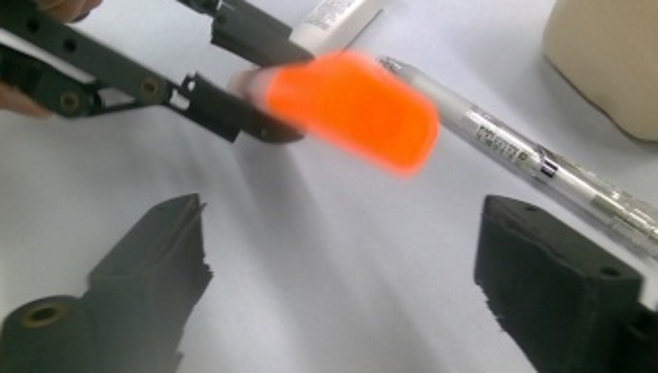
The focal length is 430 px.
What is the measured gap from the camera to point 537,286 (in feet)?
0.27

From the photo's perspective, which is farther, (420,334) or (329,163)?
(329,163)

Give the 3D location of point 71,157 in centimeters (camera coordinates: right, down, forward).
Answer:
(-12.7, -1.5, 20.2)

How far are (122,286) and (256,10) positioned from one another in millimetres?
100

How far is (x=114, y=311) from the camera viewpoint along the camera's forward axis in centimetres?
6.4

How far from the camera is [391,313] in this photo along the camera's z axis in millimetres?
156

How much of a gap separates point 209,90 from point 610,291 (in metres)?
0.11

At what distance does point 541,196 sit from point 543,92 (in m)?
0.06

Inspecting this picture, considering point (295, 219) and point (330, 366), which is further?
point (295, 219)

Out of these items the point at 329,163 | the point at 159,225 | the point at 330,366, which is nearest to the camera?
the point at 159,225

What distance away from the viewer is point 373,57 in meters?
0.22

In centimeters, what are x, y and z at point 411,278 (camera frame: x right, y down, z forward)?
(3.1, 3.5, 16.2)

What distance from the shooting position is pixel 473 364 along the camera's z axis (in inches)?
5.76

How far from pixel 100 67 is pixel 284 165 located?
9.0 centimetres

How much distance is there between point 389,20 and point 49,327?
220 millimetres

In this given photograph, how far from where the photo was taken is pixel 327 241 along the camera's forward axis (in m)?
0.17

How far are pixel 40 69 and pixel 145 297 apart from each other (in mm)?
86

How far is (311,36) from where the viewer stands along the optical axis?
20.0 cm

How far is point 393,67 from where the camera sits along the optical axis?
8.14 inches

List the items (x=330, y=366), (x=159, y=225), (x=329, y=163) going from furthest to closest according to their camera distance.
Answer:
(x=329, y=163)
(x=330, y=366)
(x=159, y=225)

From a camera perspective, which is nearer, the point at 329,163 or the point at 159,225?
the point at 159,225

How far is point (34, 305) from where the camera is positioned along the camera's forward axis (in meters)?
0.06

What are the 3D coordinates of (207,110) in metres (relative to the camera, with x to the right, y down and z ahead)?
(-0.038, -0.024, 0.130)
